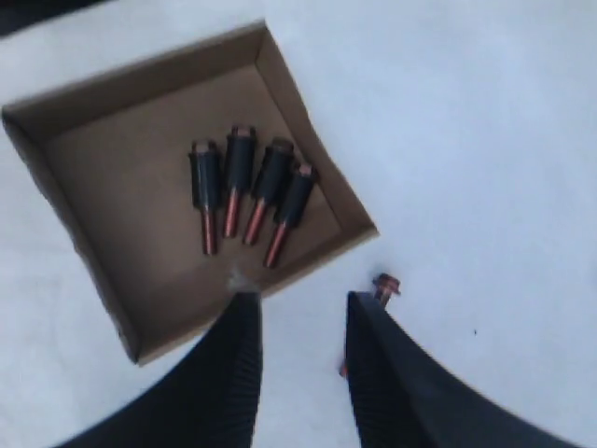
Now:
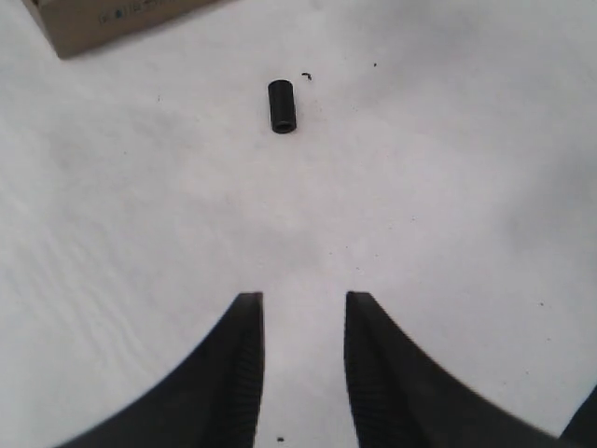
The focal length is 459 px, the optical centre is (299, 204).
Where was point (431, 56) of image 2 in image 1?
[530, 326]
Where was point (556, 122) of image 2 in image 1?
out of view
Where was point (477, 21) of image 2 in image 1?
[582, 276]
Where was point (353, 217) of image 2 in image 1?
out of view
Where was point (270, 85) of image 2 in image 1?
hidden
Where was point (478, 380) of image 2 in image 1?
out of view
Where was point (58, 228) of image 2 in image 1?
out of view
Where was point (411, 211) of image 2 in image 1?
out of view
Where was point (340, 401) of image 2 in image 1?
out of view
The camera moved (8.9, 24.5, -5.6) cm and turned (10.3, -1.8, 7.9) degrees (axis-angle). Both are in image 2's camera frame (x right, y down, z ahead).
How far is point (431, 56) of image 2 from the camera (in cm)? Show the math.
Same point in image 1: (530, 326)
Lens distortion: small
With the camera's turn undone = (530, 326) rotated by (-10.3, 1.8, -7.9) degrees = (585, 385)
Disparity in y = 385 - 56 = 329 px
Pixels from centre = 385 - 204 = 181 px
Depth = (focal length * move down - pixels from centre * move ahead) / disparity = (459 * 24.5 - 181 * (-5.6)) / 329 = (11245.5 - (-1013.6)) / 329 = 12259.1 / 329 = 37.3 cm
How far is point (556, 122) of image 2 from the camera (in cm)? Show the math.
Same point in image 1: out of view, so can't triangulate
Depth ~ 37.7 cm
